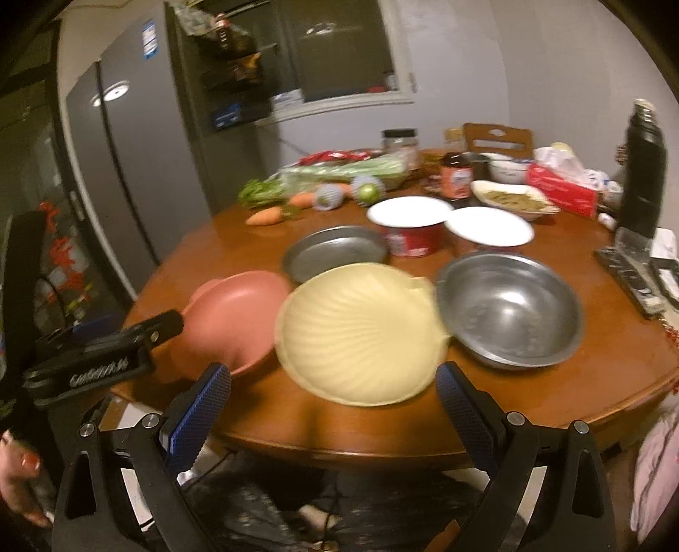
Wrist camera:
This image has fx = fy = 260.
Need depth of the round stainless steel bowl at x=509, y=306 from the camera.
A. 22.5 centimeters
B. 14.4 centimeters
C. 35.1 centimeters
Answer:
A.
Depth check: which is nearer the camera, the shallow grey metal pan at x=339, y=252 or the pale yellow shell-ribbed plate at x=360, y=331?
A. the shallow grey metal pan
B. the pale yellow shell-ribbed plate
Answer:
B.
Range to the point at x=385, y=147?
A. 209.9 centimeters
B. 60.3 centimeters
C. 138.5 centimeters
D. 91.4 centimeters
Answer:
B.
